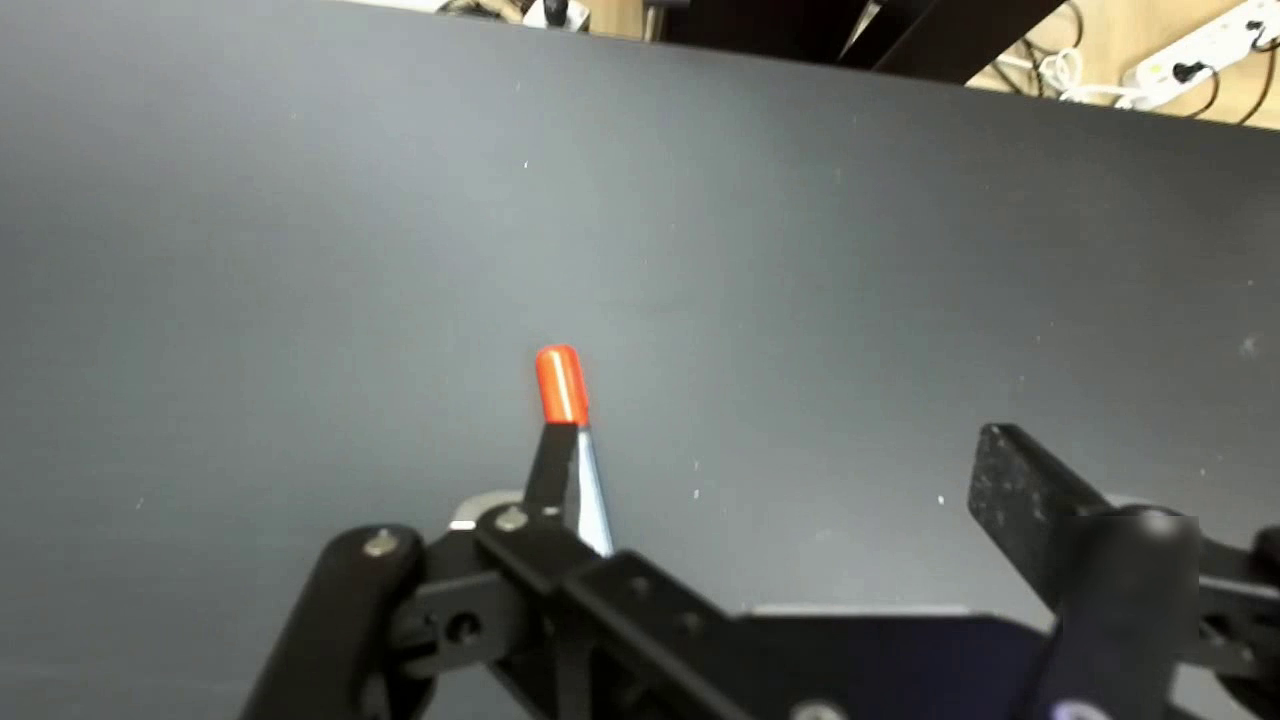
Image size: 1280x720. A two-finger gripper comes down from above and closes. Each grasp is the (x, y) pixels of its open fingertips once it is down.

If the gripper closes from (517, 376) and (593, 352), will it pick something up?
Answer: Yes

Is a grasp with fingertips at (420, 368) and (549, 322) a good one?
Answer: No

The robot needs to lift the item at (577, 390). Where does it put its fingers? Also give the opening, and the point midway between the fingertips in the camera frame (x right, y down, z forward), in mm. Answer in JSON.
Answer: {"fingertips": [[547, 317], [578, 437]], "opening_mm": 57, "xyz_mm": [-37, 6, 336]}

